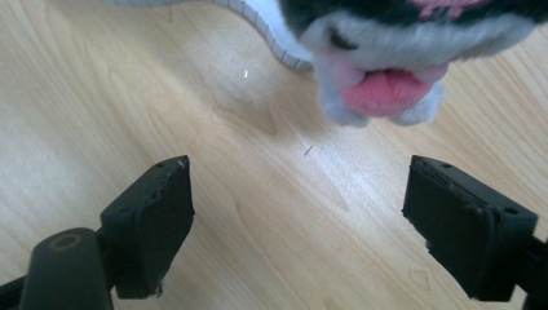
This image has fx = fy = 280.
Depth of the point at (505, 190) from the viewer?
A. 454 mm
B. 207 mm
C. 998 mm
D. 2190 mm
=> B
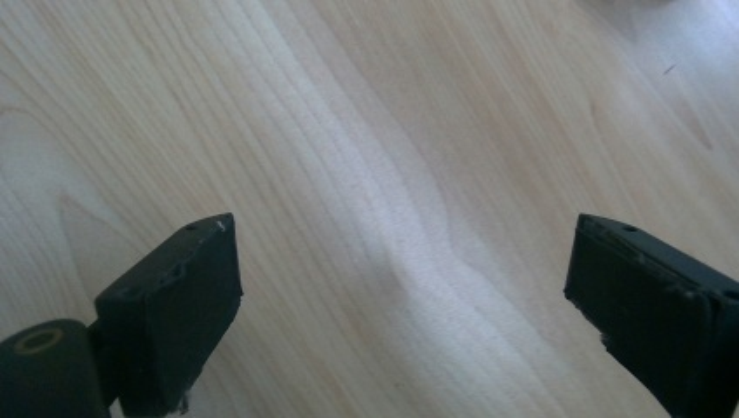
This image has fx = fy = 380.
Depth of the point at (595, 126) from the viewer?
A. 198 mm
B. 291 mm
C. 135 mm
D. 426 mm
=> A
